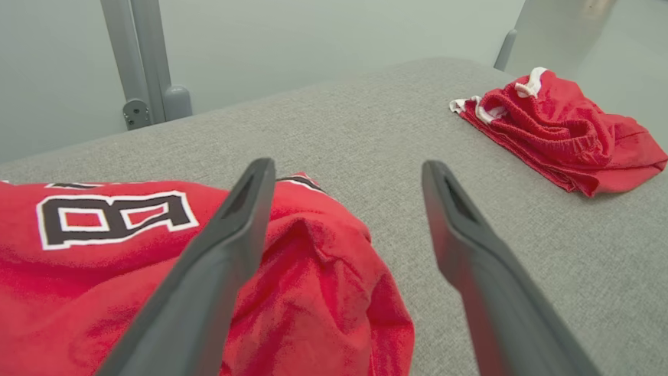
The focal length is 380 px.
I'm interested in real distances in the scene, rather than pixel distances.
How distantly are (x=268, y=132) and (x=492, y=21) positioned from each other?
37.09 inches

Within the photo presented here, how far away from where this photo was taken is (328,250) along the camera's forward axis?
12.4cm

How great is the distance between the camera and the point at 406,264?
23.9 cm

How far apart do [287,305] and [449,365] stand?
0.388ft

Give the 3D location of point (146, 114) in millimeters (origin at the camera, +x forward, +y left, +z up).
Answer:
(599, 308, 121)

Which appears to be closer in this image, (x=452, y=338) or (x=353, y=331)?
(x=353, y=331)

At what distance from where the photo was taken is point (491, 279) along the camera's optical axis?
0.237 ft

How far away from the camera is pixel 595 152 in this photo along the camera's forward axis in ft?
1.02

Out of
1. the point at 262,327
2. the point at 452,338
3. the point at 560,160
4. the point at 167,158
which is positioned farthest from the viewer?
the point at 560,160

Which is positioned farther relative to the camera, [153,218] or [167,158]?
[167,158]

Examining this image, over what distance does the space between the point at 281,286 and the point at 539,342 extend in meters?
0.08

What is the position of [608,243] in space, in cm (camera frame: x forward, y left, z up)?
(28.2, -20.6, -4.1)

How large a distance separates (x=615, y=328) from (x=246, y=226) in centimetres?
25.5

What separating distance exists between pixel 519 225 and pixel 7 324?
0.965 ft

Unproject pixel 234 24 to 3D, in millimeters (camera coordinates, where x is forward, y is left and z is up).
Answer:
(598, 166, 273)

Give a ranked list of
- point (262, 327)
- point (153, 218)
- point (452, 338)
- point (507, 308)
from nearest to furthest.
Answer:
point (507, 308), point (262, 327), point (153, 218), point (452, 338)

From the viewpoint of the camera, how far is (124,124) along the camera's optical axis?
58.5 cm

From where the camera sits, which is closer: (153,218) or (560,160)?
(153,218)

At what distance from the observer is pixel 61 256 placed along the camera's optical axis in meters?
0.15

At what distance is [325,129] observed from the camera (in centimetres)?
34.3

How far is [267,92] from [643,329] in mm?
649

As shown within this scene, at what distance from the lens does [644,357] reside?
0.22 meters

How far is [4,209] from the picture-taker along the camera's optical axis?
0.15 m
